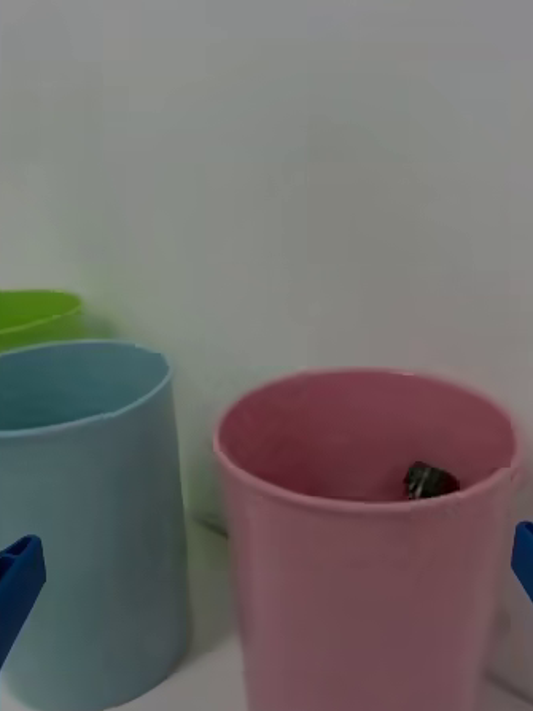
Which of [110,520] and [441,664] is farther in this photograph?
[110,520]

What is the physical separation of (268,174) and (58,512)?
268mm

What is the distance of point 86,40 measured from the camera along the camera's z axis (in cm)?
54.7

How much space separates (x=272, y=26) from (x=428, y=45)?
0.12 m

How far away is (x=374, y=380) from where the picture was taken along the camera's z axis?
407mm

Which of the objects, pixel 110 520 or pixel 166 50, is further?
pixel 166 50

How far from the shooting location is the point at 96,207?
1.993 feet

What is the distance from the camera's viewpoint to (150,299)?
1.932 feet

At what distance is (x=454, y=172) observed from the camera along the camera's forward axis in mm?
357

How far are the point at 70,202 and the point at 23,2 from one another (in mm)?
188

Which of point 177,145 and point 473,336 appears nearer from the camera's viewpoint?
point 473,336

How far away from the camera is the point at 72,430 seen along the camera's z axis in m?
0.35

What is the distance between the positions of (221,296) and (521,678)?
359 mm

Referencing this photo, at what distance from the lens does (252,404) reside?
380 millimetres

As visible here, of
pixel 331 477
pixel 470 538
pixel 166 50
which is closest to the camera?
pixel 470 538

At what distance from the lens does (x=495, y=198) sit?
344 millimetres

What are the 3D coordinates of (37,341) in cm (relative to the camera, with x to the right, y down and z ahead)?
(-20.1, -1.2, 55.3)

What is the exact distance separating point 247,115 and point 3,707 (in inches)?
17.75

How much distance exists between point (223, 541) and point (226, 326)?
0.723 ft

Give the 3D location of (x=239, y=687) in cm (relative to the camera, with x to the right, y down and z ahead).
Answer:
(-1.9, 23.8, 43.9)

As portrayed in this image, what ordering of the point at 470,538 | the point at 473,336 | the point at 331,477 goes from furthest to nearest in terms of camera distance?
1. the point at 331,477
2. the point at 473,336
3. the point at 470,538

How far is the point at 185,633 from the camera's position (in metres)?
0.47

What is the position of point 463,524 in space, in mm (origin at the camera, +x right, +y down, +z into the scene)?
(88, 75, 274)
